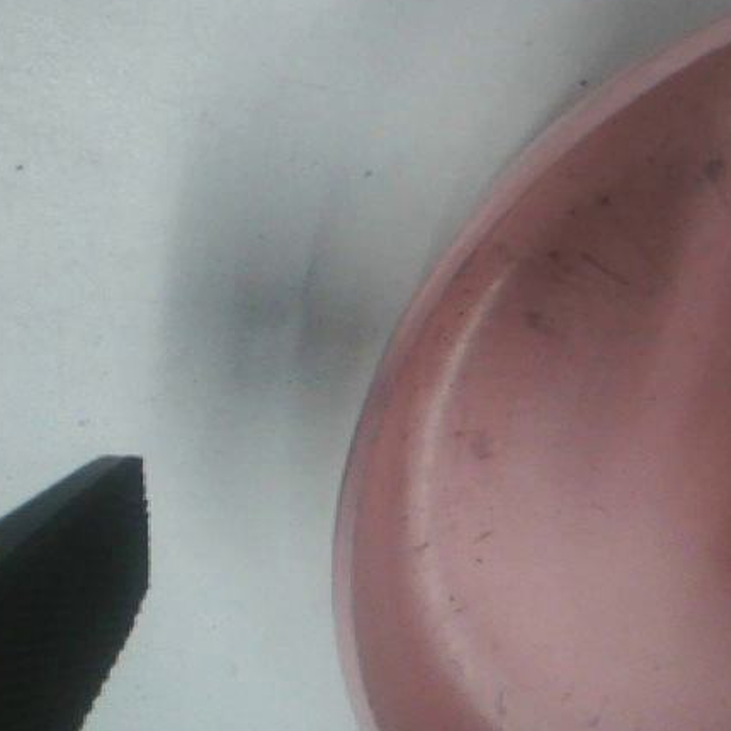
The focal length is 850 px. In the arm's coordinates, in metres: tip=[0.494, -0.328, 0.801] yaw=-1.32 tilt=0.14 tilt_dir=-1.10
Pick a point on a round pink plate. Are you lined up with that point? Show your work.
Round pink plate: at (602, 432)
Spot straight below the gripper: (442, 424)
Offset right in the picture ≈ 0.028 m
Offset up in the picture ≈ -0.003 m
Picture right, in the arm's axes = (cos(yaw), sin(yaw)) = (cos(-1.32), sin(-1.32)) = (0.248, -0.969)
Picture up, in the arm's axes = (-sin(yaw), cos(yaw)) = (0.969, 0.248)
Move = offset right * picture right + offset up * picture up = 0.028 * (0.248, -0.969) + (-0.003) * (0.969, 0.248) = (0.004, -0.028) m
Goal = tip + move = (0.494, -0.328) + (0.004, -0.028) = (0.498, -0.356) m
Distance to move = sqrt(0.004^2 + (-0.028)^2) = 0.028 m
Lined up (within 0.02 m)? 0.028 >= 0.02, so no
